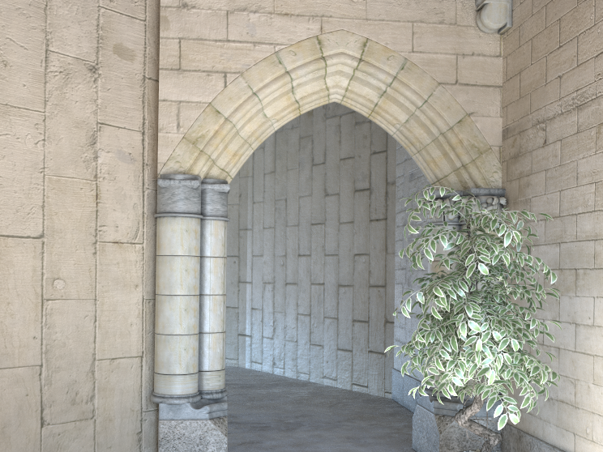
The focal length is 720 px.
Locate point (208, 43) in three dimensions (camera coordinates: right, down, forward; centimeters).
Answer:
(-56, -109, 435)

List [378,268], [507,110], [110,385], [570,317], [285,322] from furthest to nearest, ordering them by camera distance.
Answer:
1. [285,322]
2. [378,268]
3. [507,110]
4. [110,385]
5. [570,317]

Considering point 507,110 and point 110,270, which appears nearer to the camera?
point 110,270

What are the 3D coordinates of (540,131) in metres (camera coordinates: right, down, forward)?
(1.32, -0.52, 4.03)

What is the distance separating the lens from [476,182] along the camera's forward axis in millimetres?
4526

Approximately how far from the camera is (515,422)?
9.68 feet

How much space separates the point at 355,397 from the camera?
22.9ft

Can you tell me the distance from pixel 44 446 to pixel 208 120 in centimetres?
206

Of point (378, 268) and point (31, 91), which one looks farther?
point (378, 268)

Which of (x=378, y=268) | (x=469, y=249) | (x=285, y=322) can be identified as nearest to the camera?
(x=469, y=249)

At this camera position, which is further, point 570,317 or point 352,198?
point 352,198

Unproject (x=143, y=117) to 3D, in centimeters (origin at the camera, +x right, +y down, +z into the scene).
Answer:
(-95, -65, 437)

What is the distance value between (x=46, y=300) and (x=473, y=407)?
2.27m

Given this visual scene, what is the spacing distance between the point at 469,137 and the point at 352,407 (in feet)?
9.65

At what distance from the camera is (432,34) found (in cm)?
454

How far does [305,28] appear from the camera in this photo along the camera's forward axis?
444cm

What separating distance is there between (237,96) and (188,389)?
1764 millimetres

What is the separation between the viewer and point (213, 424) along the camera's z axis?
4.14m

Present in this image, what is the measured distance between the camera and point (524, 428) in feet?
13.4

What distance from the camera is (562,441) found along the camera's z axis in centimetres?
364

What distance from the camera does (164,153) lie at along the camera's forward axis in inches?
168

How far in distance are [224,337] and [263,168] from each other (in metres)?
4.80

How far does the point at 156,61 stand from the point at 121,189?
2.76ft
